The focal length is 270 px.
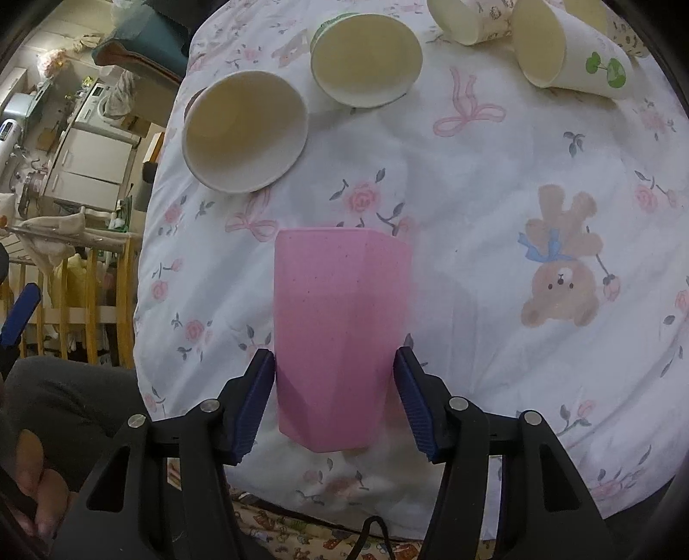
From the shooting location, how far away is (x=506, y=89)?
0.353ft

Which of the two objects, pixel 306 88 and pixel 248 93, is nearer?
pixel 248 93

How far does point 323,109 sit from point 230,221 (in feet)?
0.371

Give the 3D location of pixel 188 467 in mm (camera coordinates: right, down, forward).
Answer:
(-37, 46, 48)

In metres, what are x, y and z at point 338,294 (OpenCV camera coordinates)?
(0.002, 0.003, 0.097)

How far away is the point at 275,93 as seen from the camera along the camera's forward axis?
0.432 feet

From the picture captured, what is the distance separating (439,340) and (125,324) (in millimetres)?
1497

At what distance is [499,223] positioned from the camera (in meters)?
0.113

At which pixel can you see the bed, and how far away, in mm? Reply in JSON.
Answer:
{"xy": [517, 207], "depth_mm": 108}

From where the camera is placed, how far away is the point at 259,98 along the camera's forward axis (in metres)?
0.130

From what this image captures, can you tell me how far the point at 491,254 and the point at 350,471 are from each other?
137 millimetres

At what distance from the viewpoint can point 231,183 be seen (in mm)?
163

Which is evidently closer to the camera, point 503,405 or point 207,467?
point 207,467

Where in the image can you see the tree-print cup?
(569, 56)

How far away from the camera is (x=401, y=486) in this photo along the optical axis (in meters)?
0.106

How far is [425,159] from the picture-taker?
135 millimetres

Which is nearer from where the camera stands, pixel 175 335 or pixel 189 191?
pixel 175 335

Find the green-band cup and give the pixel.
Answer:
(366,60)

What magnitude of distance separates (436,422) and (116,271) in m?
2.140

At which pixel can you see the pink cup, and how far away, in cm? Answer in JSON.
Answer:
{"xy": [340, 340], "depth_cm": 9.9}

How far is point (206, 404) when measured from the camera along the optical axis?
0.074 meters
